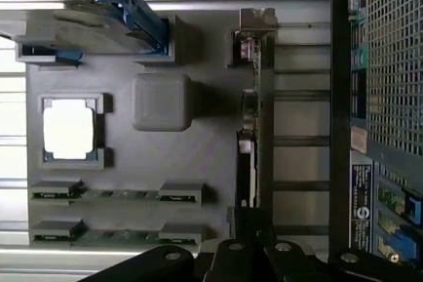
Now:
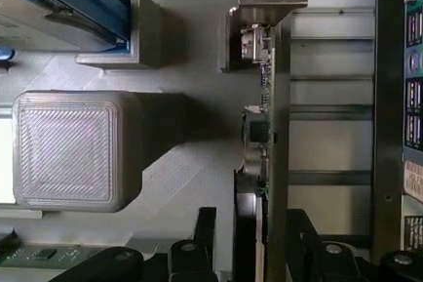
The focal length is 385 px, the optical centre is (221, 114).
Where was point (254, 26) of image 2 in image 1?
[249, 39]
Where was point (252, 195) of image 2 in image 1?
[248, 142]
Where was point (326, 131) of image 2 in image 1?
[299, 108]
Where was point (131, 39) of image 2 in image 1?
[169, 46]
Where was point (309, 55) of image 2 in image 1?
[287, 55]
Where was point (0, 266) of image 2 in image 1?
[78, 199]
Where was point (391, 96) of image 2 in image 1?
[341, 83]
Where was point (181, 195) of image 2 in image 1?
[199, 153]
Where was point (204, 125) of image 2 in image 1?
[215, 104]
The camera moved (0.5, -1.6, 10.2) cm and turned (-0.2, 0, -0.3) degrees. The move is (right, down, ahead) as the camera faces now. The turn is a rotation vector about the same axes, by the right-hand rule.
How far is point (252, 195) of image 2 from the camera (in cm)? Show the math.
Match in image 1: (248, 142)
Lens distortion: small
With the camera's turn undone = (248, 142) rotated by (0.2, 0, 0.3) degrees = (248, 141)
Shift in y = 141 - 195 = -54 px
Pixels from centre = 141 - 114 = 27 px
Depth = (focal length * move down - pixels from centre * move ahead) / shift = (385 * (-1.6) - 27 * 10.2) / (-54) = (-616 - 275.4) / (-54) = -891.4 / (-54) = 16.5 cm
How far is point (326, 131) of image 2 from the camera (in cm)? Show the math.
Match in image 1: (299, 108)
Lens distortion: small
With the camera's turn undone = (299, 108) rotated by (0.2, 0, 0.3) degrees = (299, 107)
Shift in x = 299 - 326 = -27 px
Pixels from centre = 299 - 221 = 78 px
Depth = (focal length * move right - pixels from centre * move ahead) / shift = (385 * 0.5 - 78 * 10.2) / (-27) = (192.5 - 795.6) / (-27) = -603.1 / (-27) = 22.3 cm
